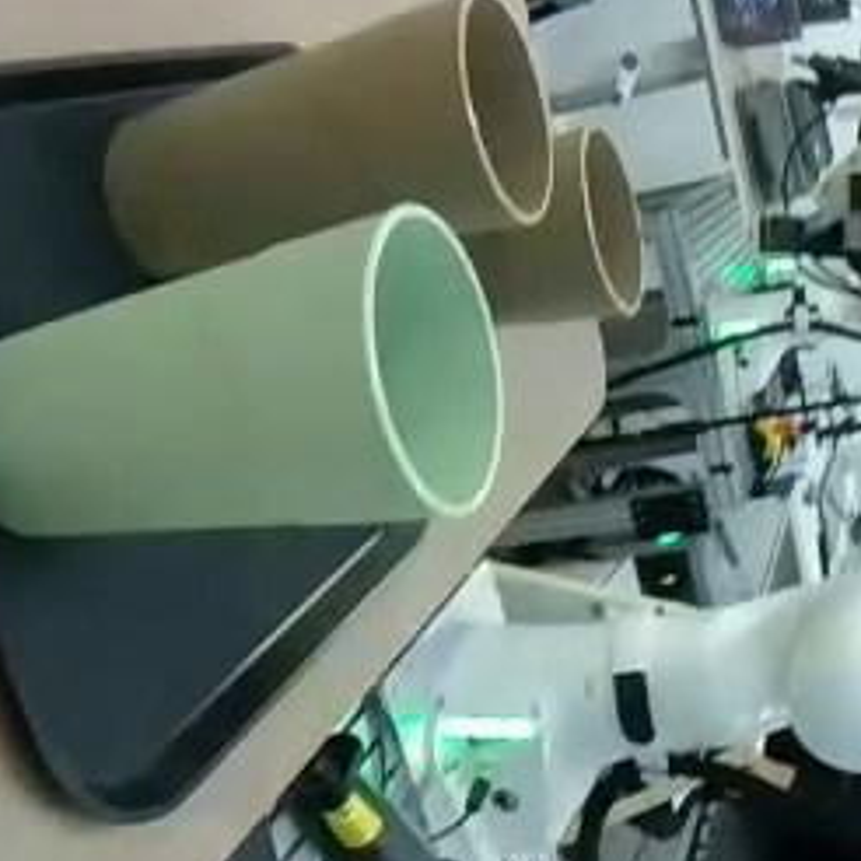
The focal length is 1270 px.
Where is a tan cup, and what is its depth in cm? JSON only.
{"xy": [418, 106], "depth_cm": 40.6}
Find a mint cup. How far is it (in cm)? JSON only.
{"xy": [309, 379], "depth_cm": 31.6}
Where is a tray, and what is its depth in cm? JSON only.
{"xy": [131, 649], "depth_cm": 42.8}
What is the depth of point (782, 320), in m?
2.472
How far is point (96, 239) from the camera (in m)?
0.443
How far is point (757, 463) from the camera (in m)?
2.620
